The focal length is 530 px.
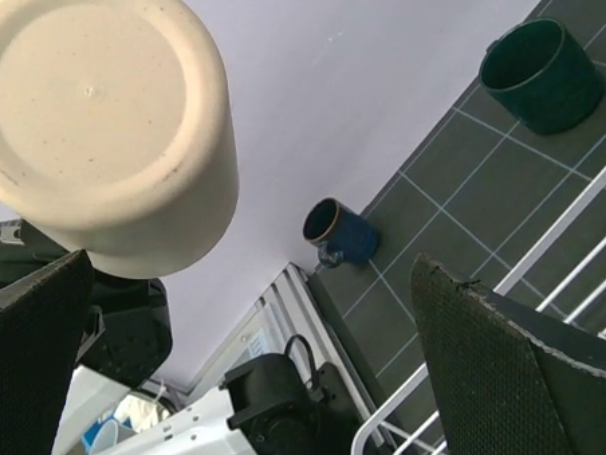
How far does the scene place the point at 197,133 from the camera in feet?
0.368

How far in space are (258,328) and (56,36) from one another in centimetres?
71.0

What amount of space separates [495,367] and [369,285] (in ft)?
1.842

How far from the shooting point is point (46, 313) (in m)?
0.116

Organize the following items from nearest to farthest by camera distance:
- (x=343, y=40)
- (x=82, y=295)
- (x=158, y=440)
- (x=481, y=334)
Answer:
1. (x=481, y=334)
2. (x=82, y=295)
3. (x=158, y=440)
4. (x=343, y=40)

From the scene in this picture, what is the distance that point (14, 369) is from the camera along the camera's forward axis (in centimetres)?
10.0

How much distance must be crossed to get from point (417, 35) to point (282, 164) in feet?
0.816

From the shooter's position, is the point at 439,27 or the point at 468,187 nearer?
the point at 468,187

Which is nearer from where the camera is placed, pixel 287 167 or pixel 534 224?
pixel 534 224

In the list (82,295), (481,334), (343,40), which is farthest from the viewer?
(343,40)

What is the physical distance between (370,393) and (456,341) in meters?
0.481

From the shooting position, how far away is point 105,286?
38.1cm

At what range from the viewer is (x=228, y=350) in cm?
82.6

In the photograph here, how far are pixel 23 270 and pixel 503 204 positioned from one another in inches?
17.98

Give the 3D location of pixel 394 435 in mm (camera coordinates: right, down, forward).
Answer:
(89, 202, 527)

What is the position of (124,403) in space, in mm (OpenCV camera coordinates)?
(-305, 299, 881)

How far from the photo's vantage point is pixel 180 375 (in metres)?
0.852

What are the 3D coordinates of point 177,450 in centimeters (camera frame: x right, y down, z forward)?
(-11.2, 19.8, 46.6)

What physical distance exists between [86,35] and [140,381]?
1.131ft

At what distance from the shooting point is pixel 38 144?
4.23 inches

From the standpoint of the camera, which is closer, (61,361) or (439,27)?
(61,361)

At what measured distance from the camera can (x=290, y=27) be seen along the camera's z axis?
2.134ft

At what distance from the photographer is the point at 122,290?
384 millimetres
